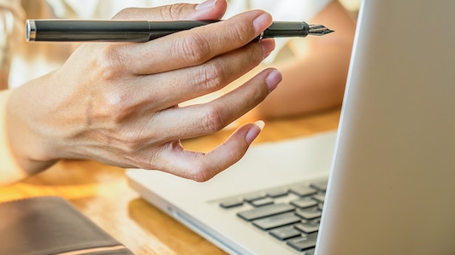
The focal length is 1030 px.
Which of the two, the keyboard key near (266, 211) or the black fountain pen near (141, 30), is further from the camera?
The keyboard key

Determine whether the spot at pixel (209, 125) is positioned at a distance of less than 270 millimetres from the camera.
No

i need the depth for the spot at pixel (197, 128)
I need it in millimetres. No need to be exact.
537 millimetres

